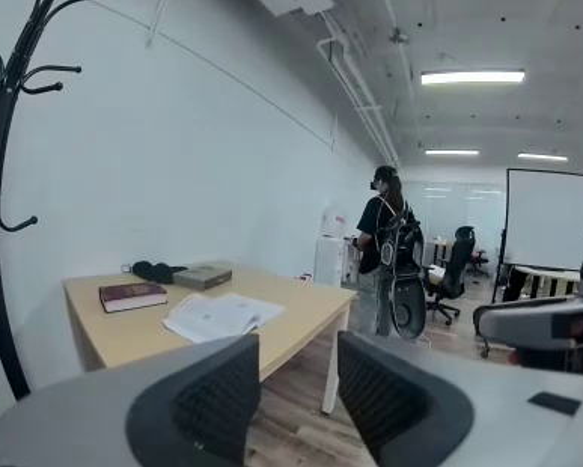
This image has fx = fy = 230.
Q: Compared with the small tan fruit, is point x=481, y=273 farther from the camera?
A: Not in frame
Q: Does this frame include the open book?
A: Yes
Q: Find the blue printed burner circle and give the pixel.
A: Not visible
